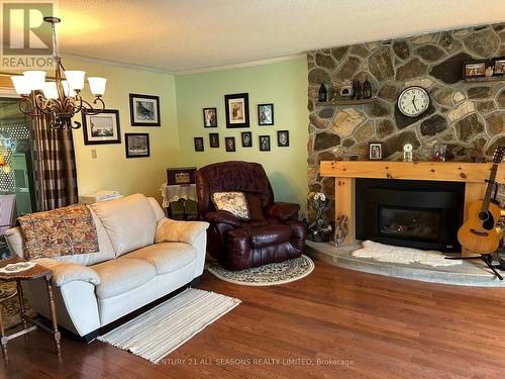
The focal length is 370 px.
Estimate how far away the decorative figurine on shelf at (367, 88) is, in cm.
433.8
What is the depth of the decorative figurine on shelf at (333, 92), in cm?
462.1
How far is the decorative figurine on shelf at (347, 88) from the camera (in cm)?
445.7
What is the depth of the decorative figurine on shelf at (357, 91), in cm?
440.2
